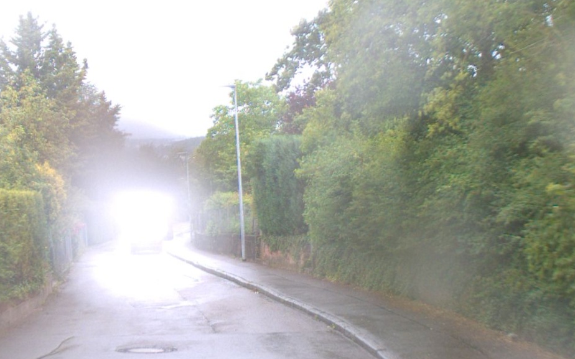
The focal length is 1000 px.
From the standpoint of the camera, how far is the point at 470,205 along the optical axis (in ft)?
38.2

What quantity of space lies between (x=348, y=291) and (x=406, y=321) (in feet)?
19.0

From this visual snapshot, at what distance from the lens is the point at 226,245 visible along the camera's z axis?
1712 inches

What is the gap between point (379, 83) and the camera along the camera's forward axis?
1401 centimetres

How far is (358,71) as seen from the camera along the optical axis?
13761mm

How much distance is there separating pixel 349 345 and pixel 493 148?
326 centimetres

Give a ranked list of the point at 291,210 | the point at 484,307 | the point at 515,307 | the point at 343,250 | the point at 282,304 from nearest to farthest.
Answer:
the point at 515,307, the point at 484,307, the point at 282,304, the point at 343,250, the point at 291,210

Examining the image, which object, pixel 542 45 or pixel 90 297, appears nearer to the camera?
pixel 542 45

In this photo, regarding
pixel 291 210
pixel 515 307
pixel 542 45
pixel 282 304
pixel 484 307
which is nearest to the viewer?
pixel 542 45

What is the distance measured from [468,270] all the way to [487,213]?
2.38 m

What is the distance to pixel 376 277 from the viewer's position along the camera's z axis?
19.2m

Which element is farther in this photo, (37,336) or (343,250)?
(343,250)

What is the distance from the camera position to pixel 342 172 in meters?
19.9

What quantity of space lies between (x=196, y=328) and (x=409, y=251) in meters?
3.98

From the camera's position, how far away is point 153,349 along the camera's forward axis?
1267 cm

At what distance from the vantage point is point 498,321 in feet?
40.4

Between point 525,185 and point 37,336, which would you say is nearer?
point 525,185

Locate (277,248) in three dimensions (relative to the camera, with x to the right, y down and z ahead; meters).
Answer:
(-0.28, 1.98, 30.09)

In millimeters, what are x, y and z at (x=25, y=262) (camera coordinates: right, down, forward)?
(-4560, 1385, 17307)

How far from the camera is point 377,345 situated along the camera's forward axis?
11771mm

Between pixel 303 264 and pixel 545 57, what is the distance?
50.0ft

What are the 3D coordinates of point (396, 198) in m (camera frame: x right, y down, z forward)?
(1.84, 0.31, 17.12)

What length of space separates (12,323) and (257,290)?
8.14m
